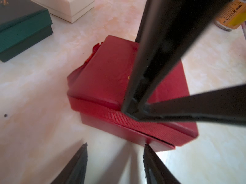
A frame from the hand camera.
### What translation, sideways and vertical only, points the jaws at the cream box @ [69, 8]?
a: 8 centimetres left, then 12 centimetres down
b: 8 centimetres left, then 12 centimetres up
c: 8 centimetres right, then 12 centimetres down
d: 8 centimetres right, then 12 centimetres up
b

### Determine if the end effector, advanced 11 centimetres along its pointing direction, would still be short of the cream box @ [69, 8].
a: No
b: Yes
b

